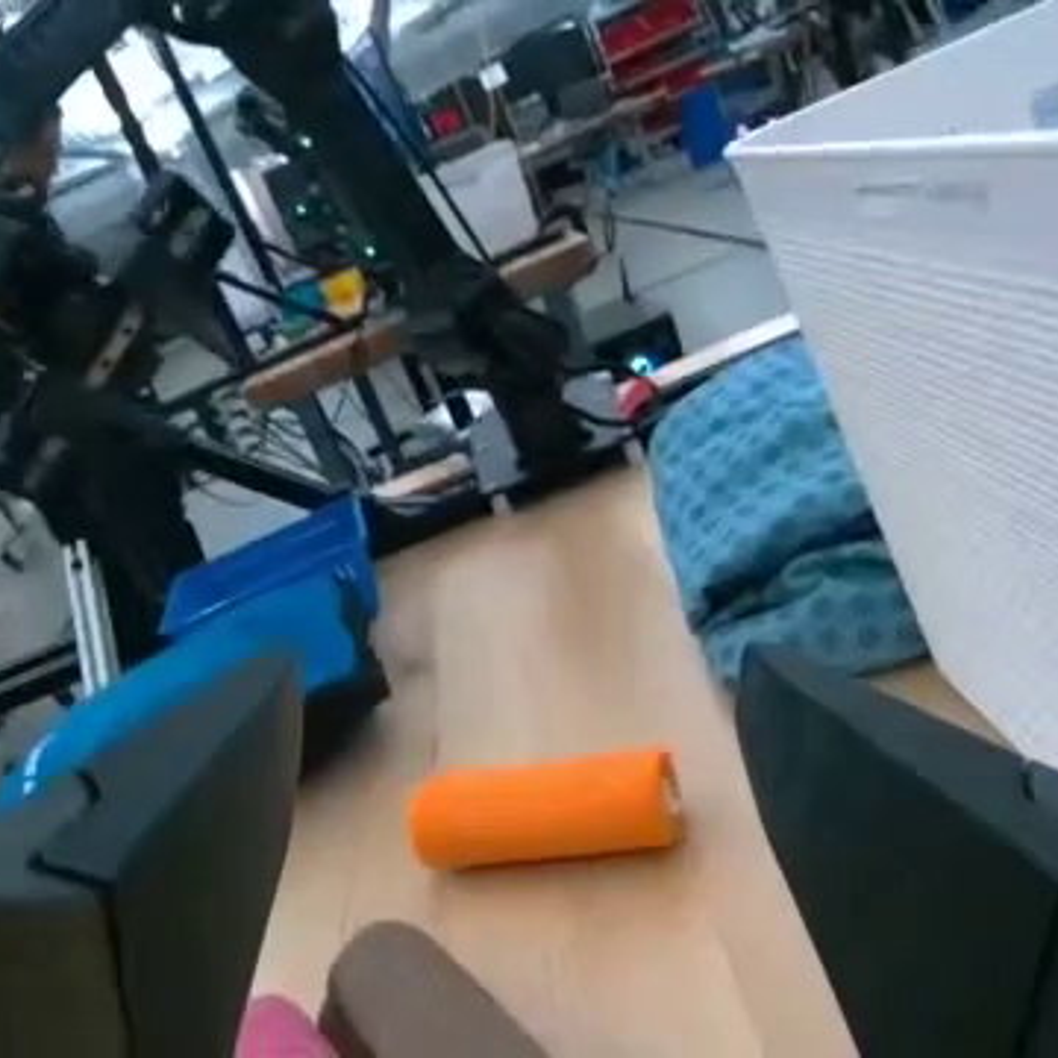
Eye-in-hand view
Input: Tracing a straight line with your finger from the orange cylinder at (x=586, y=806) toward the brown textured roll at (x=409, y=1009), do you move right or left?
Output: left
Input: If this shot were displayed mirrored, like a selfie preview, is the brown textured roll on the right or left of the orange cylinder at (x=586, y=806)?
Output: right
